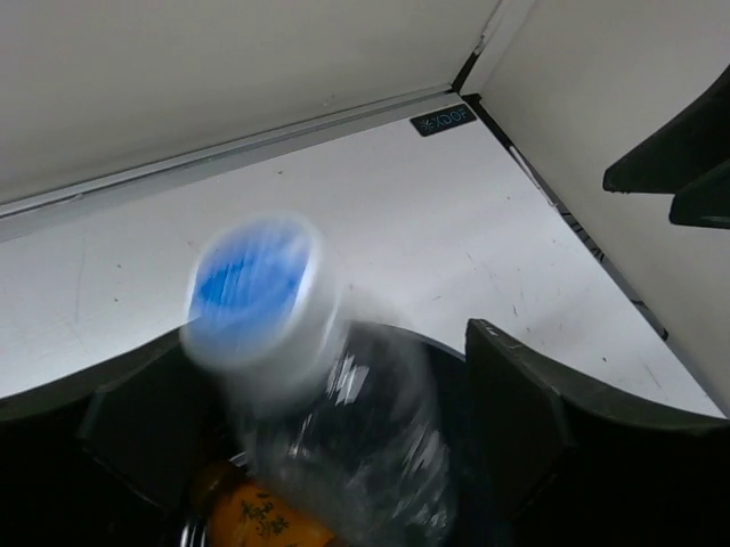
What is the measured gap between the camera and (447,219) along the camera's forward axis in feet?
1.778

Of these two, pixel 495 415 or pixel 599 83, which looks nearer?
pixel 495 415

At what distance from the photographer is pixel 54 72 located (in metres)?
0.345

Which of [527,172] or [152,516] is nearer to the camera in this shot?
[152,516]

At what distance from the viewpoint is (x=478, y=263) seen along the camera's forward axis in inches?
20.65

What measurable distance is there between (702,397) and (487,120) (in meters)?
0.480

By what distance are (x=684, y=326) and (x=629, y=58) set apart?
1.169ft

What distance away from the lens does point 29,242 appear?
0.398m

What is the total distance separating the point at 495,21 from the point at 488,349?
0.619m

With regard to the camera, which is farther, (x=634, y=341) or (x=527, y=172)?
(x=527, y=172)

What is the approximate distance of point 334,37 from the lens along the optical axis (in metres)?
0.472

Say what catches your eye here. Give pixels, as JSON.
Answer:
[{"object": "clear bottle", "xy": [343, 446]}, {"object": "orange bottle", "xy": [257, 519]}]

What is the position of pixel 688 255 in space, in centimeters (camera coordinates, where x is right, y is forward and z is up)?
(42.4, 56.6, 2.8)

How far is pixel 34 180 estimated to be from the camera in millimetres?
415

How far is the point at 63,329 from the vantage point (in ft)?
1.226

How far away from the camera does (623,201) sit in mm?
607

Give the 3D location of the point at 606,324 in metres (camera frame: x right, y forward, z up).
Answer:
(0.302, 0.538, -0.056)

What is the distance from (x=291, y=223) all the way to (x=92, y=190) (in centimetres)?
19.7
